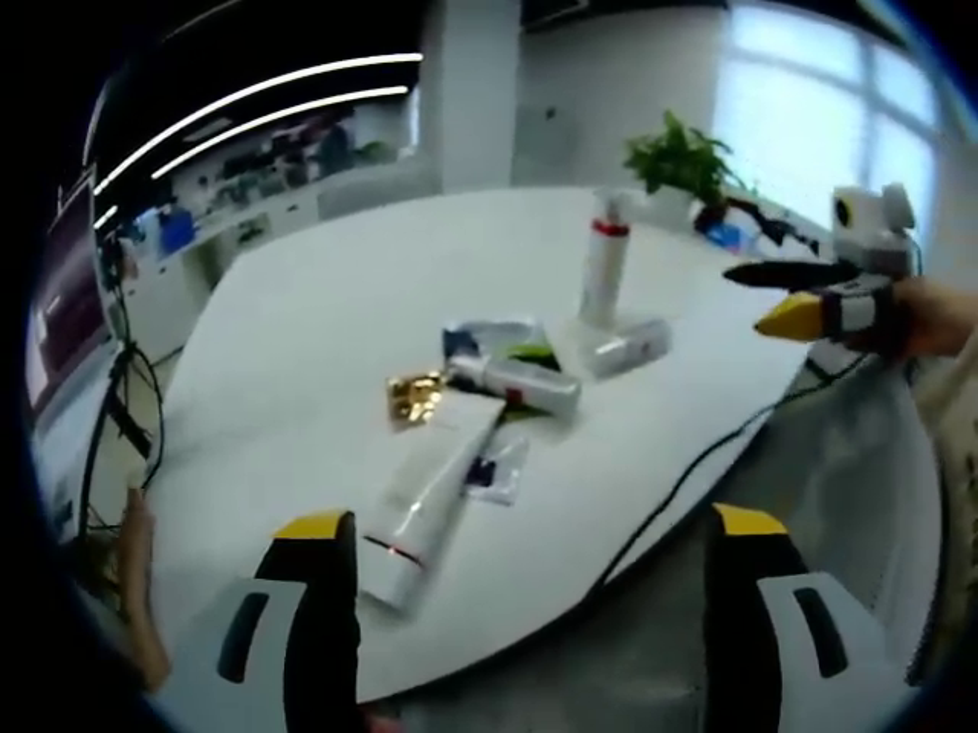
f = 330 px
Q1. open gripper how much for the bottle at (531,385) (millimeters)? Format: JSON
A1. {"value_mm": 38}

